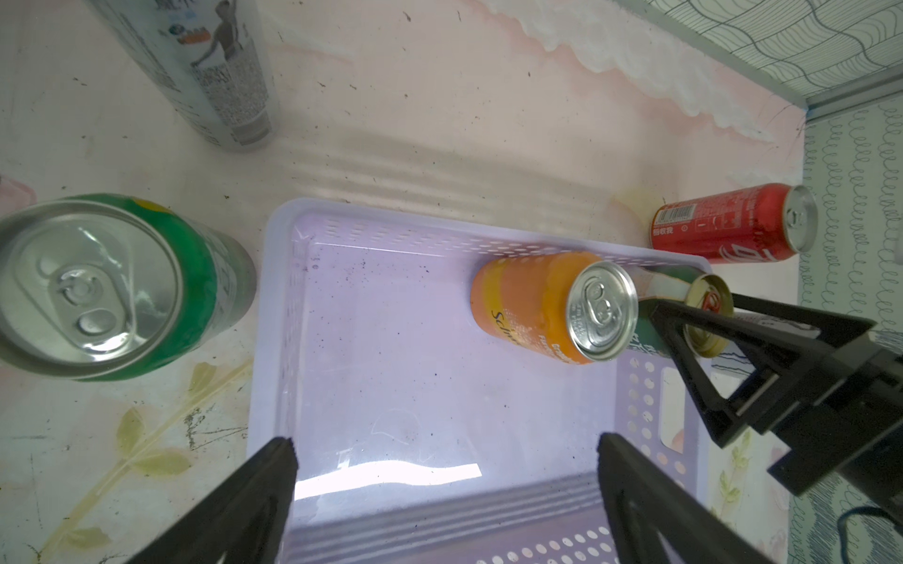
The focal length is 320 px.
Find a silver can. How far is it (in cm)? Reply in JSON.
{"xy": [193, 43], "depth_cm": 11.8}
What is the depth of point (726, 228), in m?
0.288
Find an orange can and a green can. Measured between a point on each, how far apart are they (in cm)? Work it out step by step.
Orange can: pixel (559, 304), depth ≈ 17.4 cm
Green can: pixel (123, 283), depth ≈ 10.8 cm
Difference in the image plane ≈ 17.3 cm
Depth difference = 17.4 − 10.8 = 6.6 cm
Straight-line distance = √(difference in the image plane² + depth difference²) = √(17.3² + 6.6²) = 18.5 cm
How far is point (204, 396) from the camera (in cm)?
20.9
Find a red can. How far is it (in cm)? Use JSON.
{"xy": [757, 224], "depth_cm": 26.8}
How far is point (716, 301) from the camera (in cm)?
22.1
